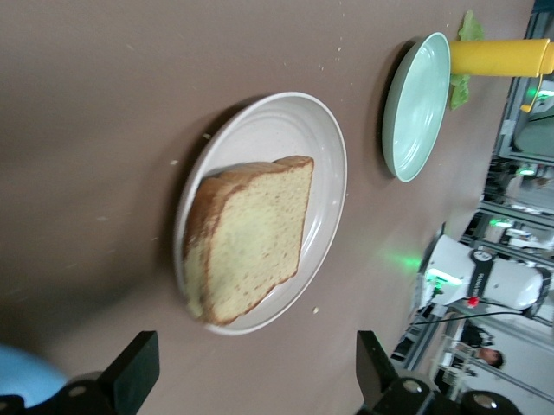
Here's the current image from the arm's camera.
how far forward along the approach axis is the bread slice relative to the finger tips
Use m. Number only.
0.073

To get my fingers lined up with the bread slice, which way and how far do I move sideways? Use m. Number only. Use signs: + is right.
-0.012

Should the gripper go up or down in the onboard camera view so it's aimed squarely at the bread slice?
up

